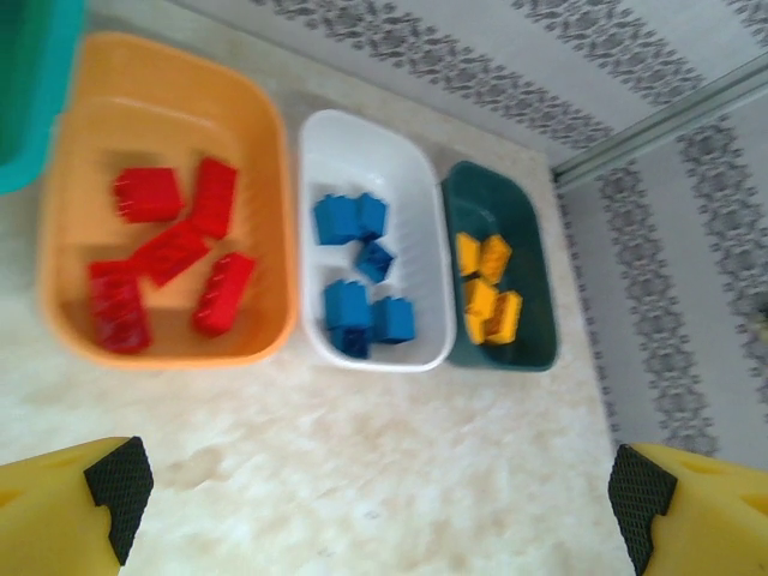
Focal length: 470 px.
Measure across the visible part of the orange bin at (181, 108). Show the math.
True size ≈ 16.7 cm
Opposite edges: (43, 197), (293, 206)
Apparent size = √((293 - 43)² + (206 - 197)²) = 250 px
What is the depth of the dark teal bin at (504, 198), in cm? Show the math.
True size ≈ 24.0 cm
Opposite edges: (496, 173), (504, 368)
Apparent size = √((504 - 496)² + (368 - 173)²) = 195 px
Depth = focal length · true size / apparent size = 470 · 24.0 / 195 = 57.8 cm
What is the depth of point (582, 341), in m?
0.715
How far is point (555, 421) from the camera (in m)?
0.620
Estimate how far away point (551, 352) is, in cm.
54.8
